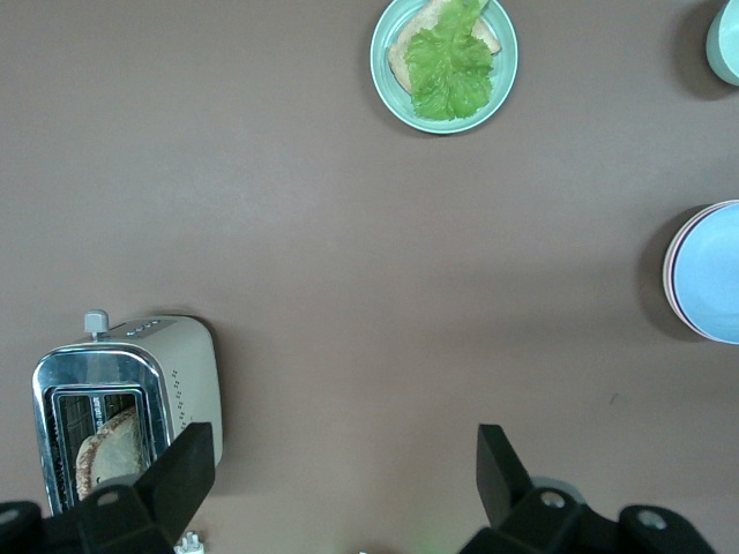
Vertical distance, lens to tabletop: 66.2 cm
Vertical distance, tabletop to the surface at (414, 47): 2.3 cm
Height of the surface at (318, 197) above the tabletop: 0.0 cm
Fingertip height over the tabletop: 50.8 cm
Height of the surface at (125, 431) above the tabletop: 17.3 cm
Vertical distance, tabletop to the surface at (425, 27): 1.8 cm
